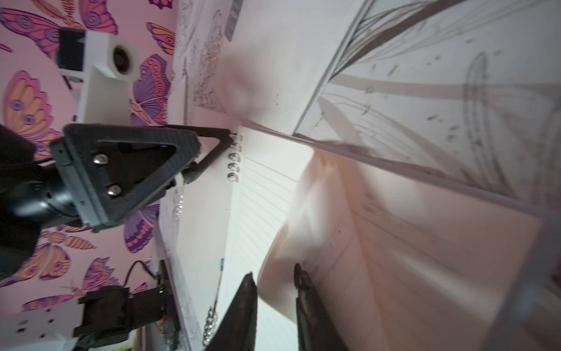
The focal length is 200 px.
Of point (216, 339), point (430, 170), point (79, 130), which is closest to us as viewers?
point (216, 339)

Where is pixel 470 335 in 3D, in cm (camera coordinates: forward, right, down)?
(7.1, 7.1, 5.5)

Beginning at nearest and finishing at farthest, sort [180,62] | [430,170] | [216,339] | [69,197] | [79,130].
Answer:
1. [216,339]
2. [430,170]
3. [79,130]
4. [69,197]
5. [180,62]

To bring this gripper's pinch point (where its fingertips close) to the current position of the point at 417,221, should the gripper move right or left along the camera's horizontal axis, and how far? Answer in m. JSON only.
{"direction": "right", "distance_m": 0.060}

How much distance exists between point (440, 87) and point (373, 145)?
0.033 metres

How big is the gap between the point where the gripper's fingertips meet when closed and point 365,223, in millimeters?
53

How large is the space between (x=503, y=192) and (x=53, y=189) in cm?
28.6

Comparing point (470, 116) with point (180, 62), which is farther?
point (180, 62)

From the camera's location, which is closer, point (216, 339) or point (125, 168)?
point (216, 339)

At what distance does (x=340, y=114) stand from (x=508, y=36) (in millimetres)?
65

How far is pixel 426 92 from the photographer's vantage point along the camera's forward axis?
84mm

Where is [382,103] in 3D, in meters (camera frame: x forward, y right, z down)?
(0.098, 0.053, -0.032)

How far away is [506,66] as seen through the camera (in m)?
0.067

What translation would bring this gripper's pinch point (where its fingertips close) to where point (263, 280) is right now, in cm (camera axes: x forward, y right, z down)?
(1.2, -0.7, 0.4)

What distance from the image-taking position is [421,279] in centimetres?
8.3

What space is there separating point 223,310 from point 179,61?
0.490m

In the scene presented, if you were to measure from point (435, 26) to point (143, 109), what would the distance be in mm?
693

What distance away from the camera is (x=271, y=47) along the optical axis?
15.9 centimetres

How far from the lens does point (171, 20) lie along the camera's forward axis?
56.8 cm

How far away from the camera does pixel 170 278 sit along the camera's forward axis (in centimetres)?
45.7

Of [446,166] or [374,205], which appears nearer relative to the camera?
[446,166]

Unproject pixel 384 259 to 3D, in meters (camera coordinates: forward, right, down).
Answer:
(0.095, 0.052, 0.039)

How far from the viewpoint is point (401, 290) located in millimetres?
89

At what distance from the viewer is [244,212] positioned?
0.620ft

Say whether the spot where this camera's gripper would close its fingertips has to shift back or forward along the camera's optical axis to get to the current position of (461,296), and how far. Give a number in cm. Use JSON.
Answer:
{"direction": "back", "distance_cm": 2.2}

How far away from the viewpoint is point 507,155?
66 millimetres

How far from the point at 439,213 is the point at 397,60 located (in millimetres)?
67
